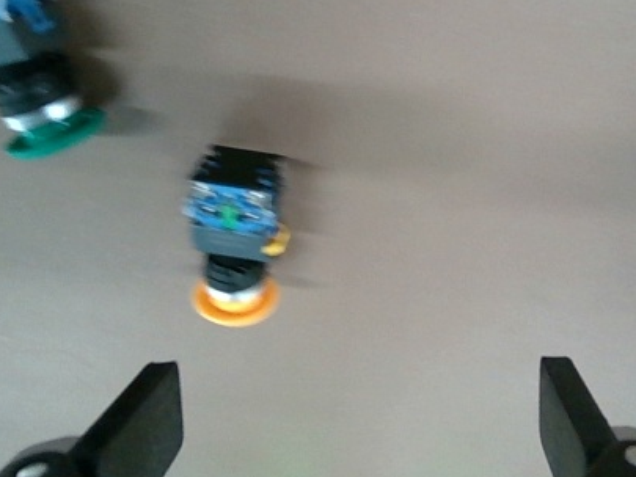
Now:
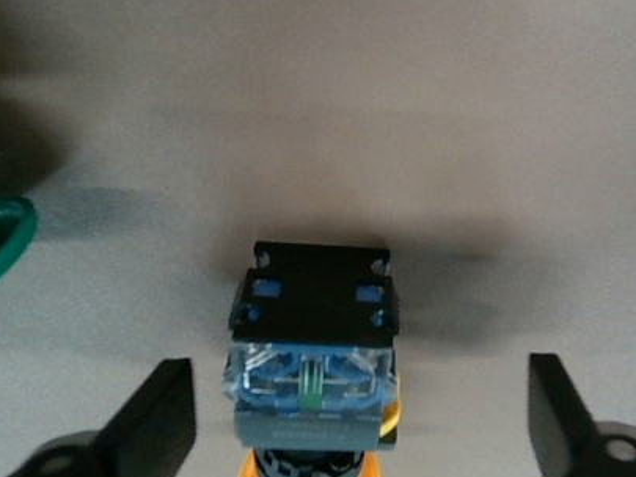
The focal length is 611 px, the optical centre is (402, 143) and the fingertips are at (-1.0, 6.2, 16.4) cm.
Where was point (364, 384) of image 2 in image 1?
[256, 214]
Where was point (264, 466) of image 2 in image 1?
[206, 270]
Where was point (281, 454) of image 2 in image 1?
[214, 258]
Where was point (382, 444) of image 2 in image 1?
[269, 259]
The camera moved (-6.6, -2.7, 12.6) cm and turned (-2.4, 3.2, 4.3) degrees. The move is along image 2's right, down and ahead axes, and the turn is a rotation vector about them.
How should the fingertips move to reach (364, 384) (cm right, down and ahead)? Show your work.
Same point in image 1: (256, 214)
Lens distortion: small
Without the rotation = (256, 214) rotated by (2.4, -3.2, -4.3) degrees = (225, 201)
Disparity in y = 201 - 384 = -183 px
Pixels from centre = 201 - 143 = 58 px
Depth = (focal length × move down - pixels from centre × move ahead) / disparity = (611 × (-2.7) - 58 × 12.6) / (-183) = (-1649.7 - 730.8) / (-183) = -2380.5 / (-183) = 13.0 cm
Right of the camera = (x - centre x) × depth / focal length = (364 - 402) × 13.0 / 611 = -0.8 cm
Down from the camera = (y - centre y) × depth / focal length = (384 - 143) × 13.0 / 611 = 5.1 cm
Offset = (right, down, depth) - fingertips = (-0.8, 5.1, 13.0) - (-1.0, 6.2, 16.4) = (0.2, -1.1, -3.4) cm
Between the fingers? maybe
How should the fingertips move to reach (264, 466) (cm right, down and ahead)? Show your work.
Same point in image 1: (206, 270)
Lens distortion: small
Without the rotation = (206, 270) rotated by (2.4, -3.2, -4.3) degrees = (179, 261)
Disparity in y = 261 - 466 = -205 px
Pixels from centre = 261 - 143 = 118 px
Depth = (focal length × move down - pixels from centre × move ahead) / disparity = (611 × (-2.7) - 118 × 12.6) / (-205) = (-1649.7 - 1486.8) / (-205) = -3136.5 / (-205) = 15.3 cm
Right of the camera = (x - centre x) × depth / focal length = (264 - 402) × 15.3 / 611 = -3.5 cm
Down from the camera = (y - centre y) × depth / focal length = (466 - 143) × 15.3 / 611 = 8.1 cm
Offset = (right, down, depth) - fingertips = (-3.5, 8.1, 15.3) - (-1.0, 6.2, 16.4) = (-2.5, 1.9, -1.1) cm
Between the fingers? no
